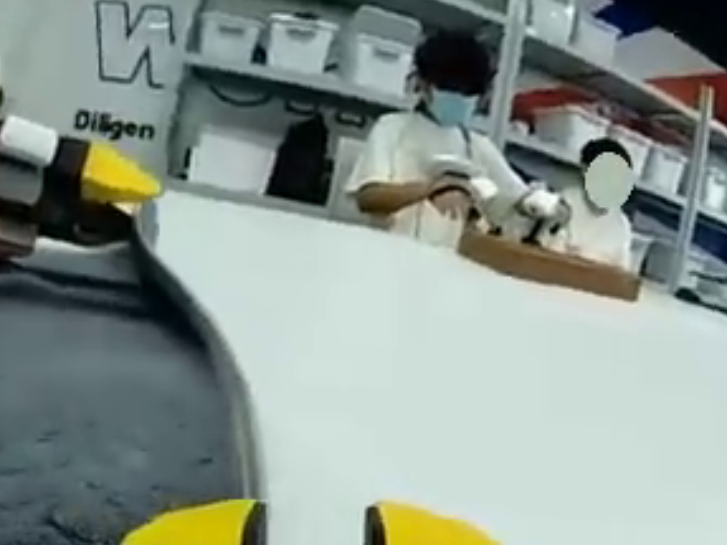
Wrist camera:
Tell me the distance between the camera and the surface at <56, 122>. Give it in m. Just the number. 2.447
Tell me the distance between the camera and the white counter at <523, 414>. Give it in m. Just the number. 0.271
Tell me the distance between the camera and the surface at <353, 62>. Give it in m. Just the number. 2.235
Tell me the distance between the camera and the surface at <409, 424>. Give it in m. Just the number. 0.229
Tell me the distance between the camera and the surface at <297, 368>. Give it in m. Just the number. 0.270
